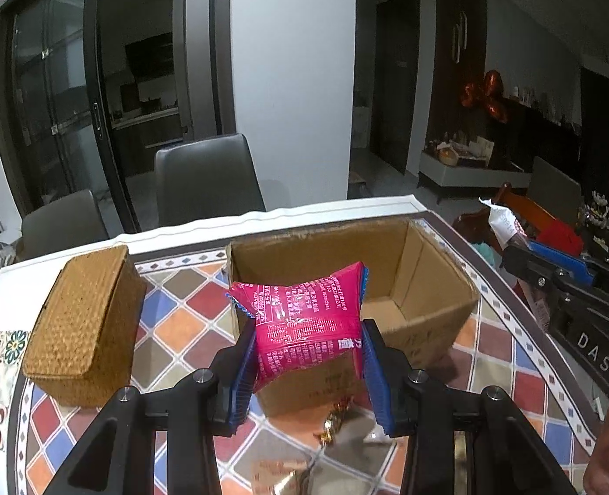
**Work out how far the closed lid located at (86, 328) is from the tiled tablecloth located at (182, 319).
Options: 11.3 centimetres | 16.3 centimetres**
16.3 centimetres

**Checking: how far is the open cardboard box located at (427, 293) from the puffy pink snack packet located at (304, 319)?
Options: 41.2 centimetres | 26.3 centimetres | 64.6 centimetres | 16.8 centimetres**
26.3 centimetres

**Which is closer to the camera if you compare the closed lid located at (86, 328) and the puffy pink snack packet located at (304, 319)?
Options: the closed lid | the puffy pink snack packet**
the puffy pink snack packet

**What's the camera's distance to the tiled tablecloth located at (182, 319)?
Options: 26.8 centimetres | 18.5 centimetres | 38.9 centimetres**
38.9 centimetres

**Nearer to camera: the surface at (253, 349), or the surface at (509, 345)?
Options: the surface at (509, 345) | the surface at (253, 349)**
the surface at (253, 349)

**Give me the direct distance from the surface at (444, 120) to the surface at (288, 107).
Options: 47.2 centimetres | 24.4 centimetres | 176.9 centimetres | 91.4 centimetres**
176.9 centimetres

